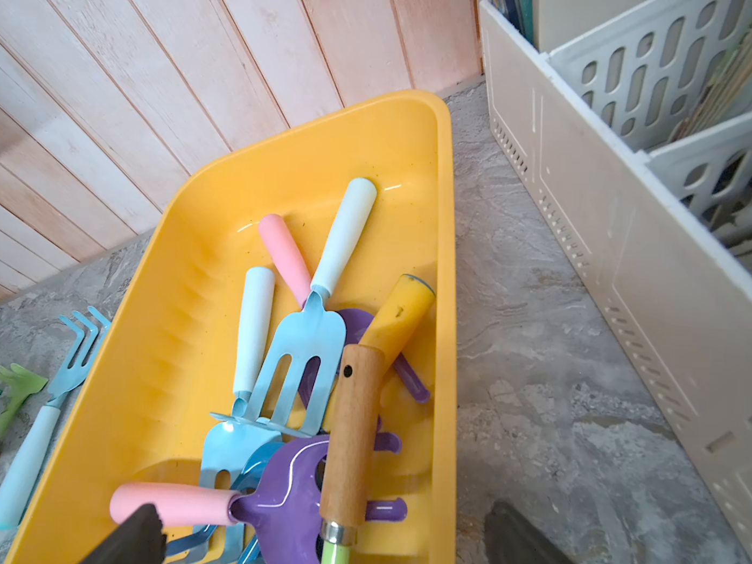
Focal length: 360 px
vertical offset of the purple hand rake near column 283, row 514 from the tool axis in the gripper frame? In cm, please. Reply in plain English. The TCP, moving up or down in gripper coordinates to center on the purple hand rake near column 283, row 514, needs to go 8.5 centimeters down.
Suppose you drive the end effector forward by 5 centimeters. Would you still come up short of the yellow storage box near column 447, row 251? Yes
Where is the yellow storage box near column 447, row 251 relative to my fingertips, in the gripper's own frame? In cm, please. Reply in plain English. In the end effector's own frame, reaching the yellow storage box near column 447, row 251 takes a move of 5.5 centimeters to the right, 3.9 centimeters up and 10.1 centimeters forward.
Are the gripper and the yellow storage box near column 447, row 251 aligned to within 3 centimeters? No
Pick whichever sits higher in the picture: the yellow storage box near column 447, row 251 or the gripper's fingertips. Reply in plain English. In the picture, the yellow storage box near column 447, row 251 appears higher than the gripper's fingertips.
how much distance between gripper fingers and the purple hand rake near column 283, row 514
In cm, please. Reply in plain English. The distance separating the purple hand rake near column 283, row 514 from the fingertips is 11.1 centimeters.
